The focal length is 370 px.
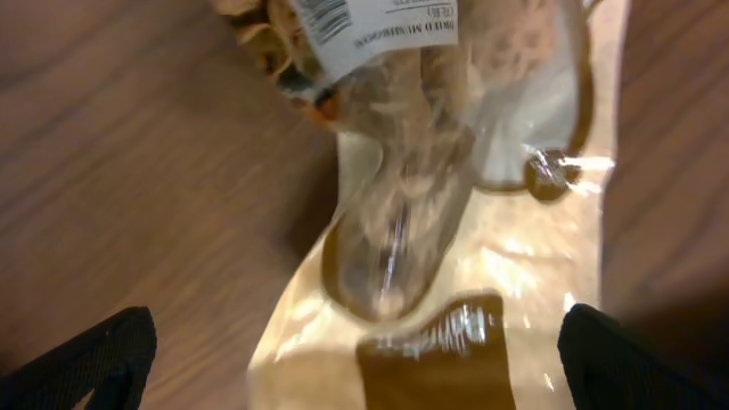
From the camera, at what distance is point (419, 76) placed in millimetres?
110

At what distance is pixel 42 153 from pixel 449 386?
222 millimetres

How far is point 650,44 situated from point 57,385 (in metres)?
0.207

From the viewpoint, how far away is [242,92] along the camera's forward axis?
16.3 cm

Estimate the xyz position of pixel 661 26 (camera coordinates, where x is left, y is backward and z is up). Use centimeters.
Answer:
(-11.7, -14.2, 6.9)

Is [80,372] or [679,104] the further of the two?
[679,104]

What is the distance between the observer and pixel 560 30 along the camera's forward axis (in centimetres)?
13.1

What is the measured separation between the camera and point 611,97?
0.148 m

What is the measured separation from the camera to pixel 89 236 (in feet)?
0.603

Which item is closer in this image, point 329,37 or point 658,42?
point 329,37

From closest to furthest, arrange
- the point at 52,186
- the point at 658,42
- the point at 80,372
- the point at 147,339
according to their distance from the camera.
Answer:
1. the point at 80,372
2. the point at 147,339
3. the point at 658,42
4. the point at 52,186

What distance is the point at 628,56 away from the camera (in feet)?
0.477

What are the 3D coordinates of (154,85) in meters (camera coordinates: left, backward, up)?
(0.094, -0.166, 0.053)

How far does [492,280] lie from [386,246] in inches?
2.32

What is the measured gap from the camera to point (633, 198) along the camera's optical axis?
15.5 centimetres

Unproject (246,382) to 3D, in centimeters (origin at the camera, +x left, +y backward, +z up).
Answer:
(5.9, -19.1, -9.3)

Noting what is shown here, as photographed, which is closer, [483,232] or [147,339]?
[147,339]

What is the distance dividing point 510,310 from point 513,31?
0.371 ft

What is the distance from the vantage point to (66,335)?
0.644 feet

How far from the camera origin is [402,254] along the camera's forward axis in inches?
5.20

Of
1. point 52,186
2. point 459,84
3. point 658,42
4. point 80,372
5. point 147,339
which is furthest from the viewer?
point 52,186

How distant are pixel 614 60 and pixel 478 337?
126mm

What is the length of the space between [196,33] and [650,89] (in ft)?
0.626
